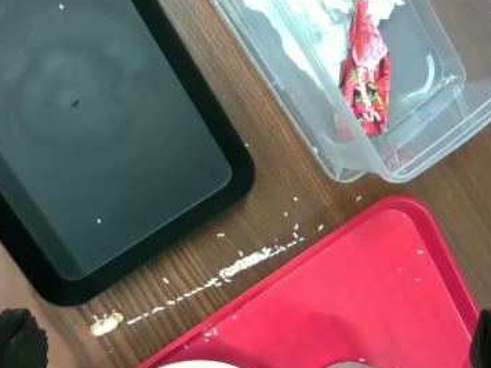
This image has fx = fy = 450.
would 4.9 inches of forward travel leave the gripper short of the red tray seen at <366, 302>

yes

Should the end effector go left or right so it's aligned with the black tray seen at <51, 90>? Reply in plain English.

Hmm, left.

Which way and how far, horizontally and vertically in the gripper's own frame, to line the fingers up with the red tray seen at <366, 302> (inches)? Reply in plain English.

You'd move 4.2 inches to the right and 9.1 inches down.

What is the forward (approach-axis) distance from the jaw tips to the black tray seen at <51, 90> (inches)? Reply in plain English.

10.8 inches more.

